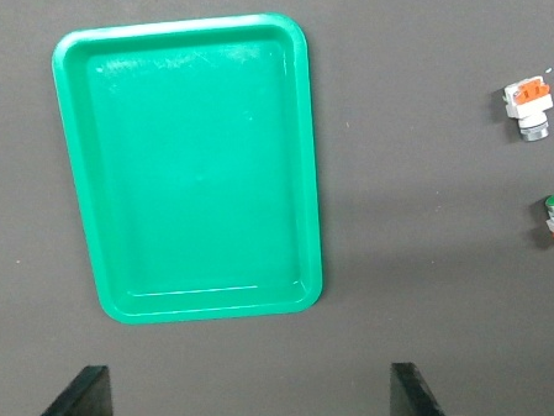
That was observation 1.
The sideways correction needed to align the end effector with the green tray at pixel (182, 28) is 9 cm left.
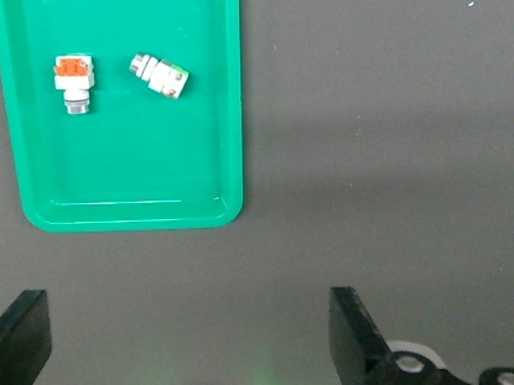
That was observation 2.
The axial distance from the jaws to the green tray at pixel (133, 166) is 42 cm.
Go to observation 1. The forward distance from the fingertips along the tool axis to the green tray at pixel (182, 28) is 35 cm.
